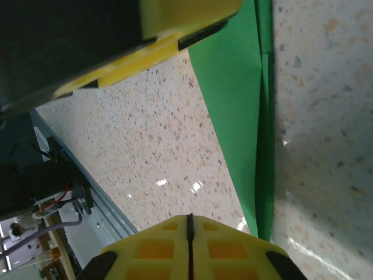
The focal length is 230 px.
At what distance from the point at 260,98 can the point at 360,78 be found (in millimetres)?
32

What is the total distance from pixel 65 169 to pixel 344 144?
422 millimetres

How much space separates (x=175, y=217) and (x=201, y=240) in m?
0.02

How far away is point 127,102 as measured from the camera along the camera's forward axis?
0.588 ft

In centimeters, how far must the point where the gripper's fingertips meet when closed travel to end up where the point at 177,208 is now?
7.8

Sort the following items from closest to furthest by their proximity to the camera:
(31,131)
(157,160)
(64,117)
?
(157,160)
(64,117)
(31,131)

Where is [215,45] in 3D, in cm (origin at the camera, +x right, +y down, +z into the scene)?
(1.2, -4.2, 9.9)

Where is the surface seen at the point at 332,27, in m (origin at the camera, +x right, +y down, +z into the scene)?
(0.044, -0.035, 0.068)

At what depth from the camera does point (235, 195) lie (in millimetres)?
120

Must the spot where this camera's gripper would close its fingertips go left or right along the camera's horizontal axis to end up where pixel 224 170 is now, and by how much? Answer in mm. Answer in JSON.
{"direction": "right", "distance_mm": 18}

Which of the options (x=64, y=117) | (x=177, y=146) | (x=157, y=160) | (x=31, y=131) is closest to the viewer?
(x=177, y=146)

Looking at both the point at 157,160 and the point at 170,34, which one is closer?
the point at 170,34

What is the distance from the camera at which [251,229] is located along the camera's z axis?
0.12 metres

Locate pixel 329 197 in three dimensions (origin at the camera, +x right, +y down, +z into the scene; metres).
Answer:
(0.053, 0.021, 0.084)

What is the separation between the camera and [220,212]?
133 millimetres

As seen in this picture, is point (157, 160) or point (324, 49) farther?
point (157, 160)

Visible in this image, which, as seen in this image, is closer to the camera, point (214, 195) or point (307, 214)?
point (307, 214)

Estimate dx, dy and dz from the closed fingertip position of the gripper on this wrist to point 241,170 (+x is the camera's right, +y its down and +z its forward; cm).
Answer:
(2.5, -2.1, 1.6)

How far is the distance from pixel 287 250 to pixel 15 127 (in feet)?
2.39

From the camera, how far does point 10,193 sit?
33.8 centimetres

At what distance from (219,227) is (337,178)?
0.04 metres

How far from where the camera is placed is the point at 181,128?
0.453ft

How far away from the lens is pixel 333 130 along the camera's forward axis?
0.249 feet

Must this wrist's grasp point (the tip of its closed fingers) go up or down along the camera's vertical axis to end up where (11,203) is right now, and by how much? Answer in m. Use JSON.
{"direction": "down", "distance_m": 0.056}

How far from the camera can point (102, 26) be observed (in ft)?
0.15

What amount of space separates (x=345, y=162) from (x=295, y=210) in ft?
0.10

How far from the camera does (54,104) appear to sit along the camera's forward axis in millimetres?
371
